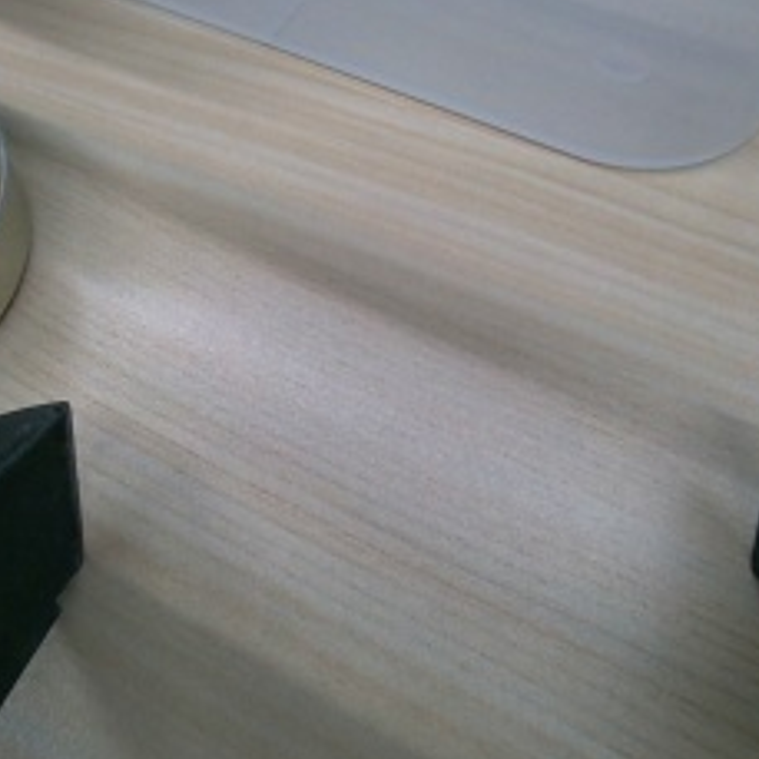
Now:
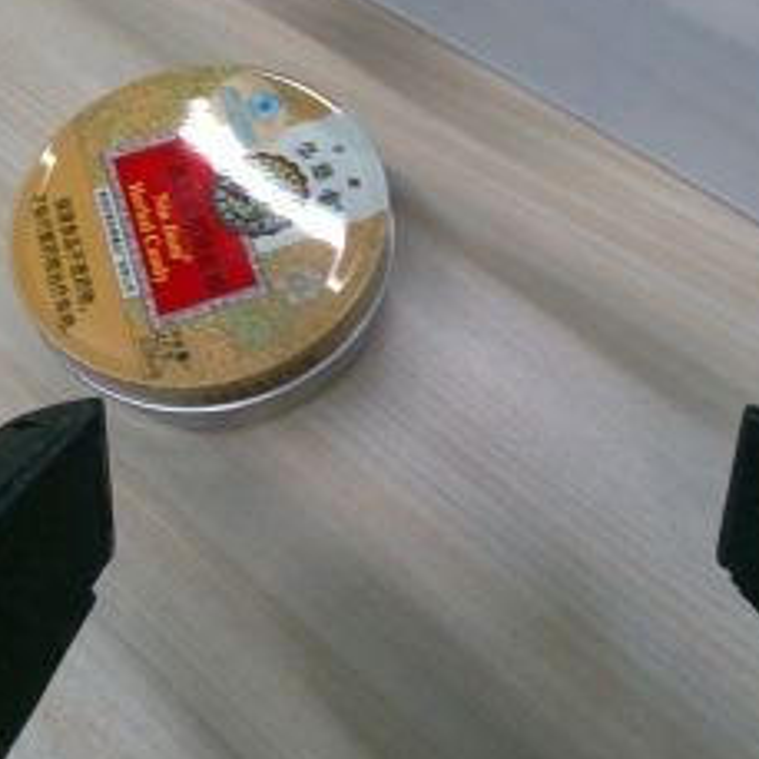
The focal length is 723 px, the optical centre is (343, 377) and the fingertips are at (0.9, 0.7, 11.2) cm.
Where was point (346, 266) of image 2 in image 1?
out of view
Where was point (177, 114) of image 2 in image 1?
out of view
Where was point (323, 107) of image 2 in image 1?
out of view
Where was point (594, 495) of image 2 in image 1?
[300, 440]
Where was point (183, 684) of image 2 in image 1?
out of view
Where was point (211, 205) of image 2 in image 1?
out of view
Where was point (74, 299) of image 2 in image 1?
out of view
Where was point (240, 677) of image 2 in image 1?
out of view
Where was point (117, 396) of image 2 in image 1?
out of view
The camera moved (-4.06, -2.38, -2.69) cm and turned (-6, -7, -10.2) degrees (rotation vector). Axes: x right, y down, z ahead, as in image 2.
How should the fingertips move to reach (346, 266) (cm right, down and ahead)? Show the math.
In image 1: out of view, so can't triangulate
Depth: about 12.5 cm
Right of the camera = (x - centre x) * depth / focal length = (346 - 343) * 12.5 / 723 = 0.1 cm
Down from the camera = (y - centre y) * depth / focal length = (266 - 377) * 12.5 / 723 = -1.9 cm
From the fingertips = (right, down, depth) - fingertips = (0.1, -1.9, 12.5) - (0.9, 0.7, 11.2) = (-0.8, -2.6, 1.3) cm
Between the fingers? no
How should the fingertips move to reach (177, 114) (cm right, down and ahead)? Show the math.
In image 1: out of view, so can't triangulate
Depth: about 13.9 cm
Right of the camera = (x - centre x) * depth / focal length = (177 - 343) * 13.9 / 723 = -3.2 cm
Down from the camera = (y - centre y) * depth / focal length = (114 - 377) * 13.9 / 723 = -5.1 cm
From the fingertips = (right, down, depth) - fingertips = (-3.2, -5.1, 13.9) - (0.9, 0.7, 11.2) = (-4.1, -5.8, 2.7) cm
Between the fingers? no
